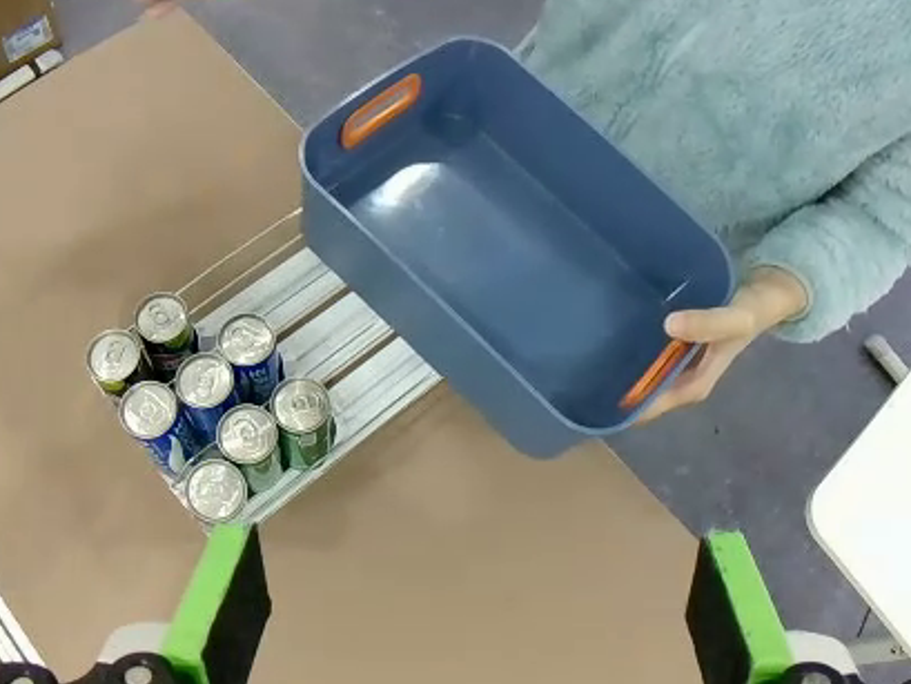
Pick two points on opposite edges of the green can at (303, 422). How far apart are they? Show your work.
Real size ≈ 4.8 cm
Endpoints: (278, 429), (332, 415)
Size in pixels = sqrt((332 - 278)^2 + (429 - 415)^2) = 56 px
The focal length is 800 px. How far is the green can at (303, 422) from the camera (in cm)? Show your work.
Depth = focal length * real size / size in pixels = 800 * 4.8 / 56 = 68.6 cm
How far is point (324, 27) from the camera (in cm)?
219.6
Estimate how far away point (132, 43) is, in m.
0.99
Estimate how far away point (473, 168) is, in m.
0.70
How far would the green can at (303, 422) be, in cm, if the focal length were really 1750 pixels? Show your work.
Depth = focal length * real size / size in pixels = 1750 * 4.8 / 56 = 150.0 cm
